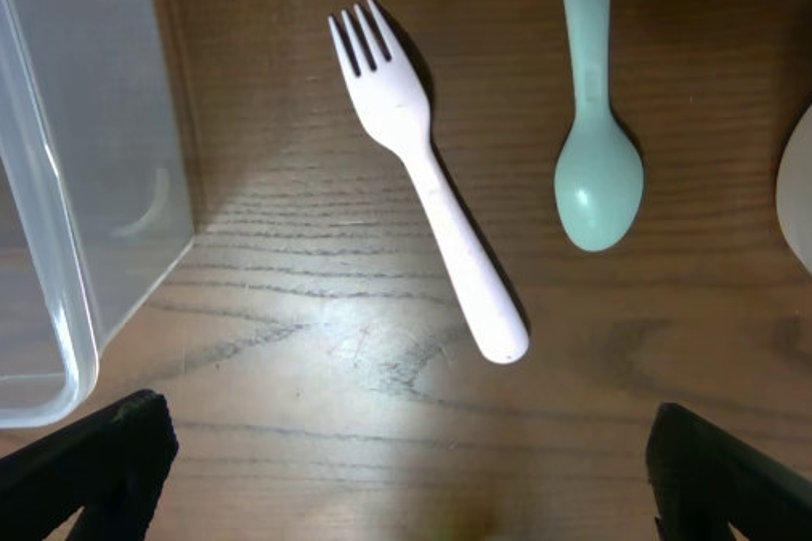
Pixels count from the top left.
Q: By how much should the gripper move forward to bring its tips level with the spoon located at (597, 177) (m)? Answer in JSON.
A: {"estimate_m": 0.118}
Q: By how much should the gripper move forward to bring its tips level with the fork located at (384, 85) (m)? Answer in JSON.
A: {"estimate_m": 0.121}
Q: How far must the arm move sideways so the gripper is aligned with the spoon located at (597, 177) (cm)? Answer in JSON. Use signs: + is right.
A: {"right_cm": 7.3}
